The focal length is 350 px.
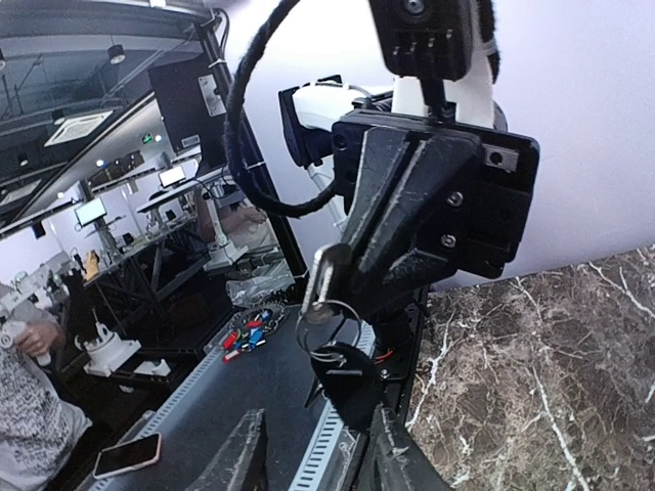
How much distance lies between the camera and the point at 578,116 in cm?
51.0

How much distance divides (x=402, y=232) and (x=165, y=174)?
444.6 cm

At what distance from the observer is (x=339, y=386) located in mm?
100

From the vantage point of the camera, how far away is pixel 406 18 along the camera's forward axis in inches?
4.16

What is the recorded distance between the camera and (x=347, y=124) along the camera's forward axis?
15.8cm

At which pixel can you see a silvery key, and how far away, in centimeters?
(325, 274), 10.3 centimeters

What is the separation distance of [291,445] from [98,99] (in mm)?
5177

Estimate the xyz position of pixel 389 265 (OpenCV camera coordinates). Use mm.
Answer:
(24, 6, 115)

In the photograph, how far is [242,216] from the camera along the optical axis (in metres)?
1.492

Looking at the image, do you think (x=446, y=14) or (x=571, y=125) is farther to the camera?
(x=571, y=125)

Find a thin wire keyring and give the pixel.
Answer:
(330,325)

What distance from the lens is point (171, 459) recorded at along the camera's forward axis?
475mm

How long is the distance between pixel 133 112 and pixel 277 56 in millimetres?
4929

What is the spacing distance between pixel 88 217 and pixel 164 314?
1.224 meters

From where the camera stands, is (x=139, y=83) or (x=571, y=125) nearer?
(x=571, y=125)

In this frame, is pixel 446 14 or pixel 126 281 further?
pixel 126 281

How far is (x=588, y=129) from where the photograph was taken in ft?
1.676

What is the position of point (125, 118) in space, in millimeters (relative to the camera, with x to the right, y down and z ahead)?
(-2897, -1930, 4499)

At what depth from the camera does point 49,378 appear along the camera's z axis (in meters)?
0.729
